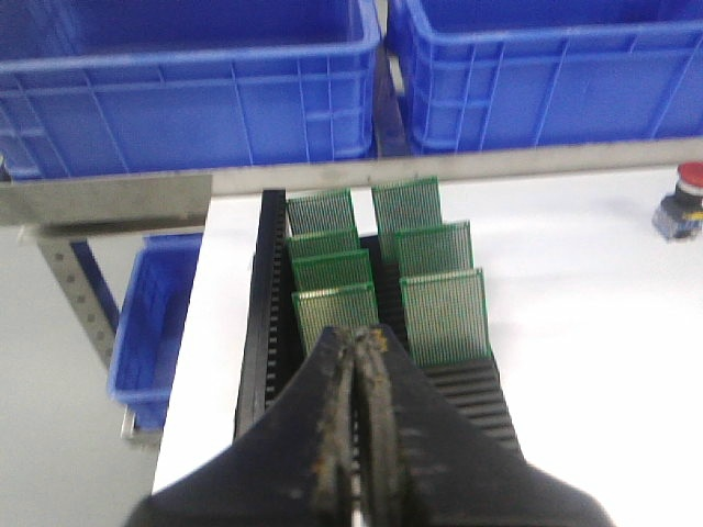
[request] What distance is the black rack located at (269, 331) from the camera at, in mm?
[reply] 360 millimetres
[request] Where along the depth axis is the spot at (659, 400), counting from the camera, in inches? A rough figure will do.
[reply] 16 inches
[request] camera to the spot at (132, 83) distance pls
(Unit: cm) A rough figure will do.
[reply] 53 centimetres
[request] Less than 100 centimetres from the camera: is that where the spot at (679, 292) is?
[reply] yes
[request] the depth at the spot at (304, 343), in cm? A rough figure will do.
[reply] 40 centimetres
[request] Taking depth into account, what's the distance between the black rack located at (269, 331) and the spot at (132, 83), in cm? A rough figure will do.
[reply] 31 centimetres
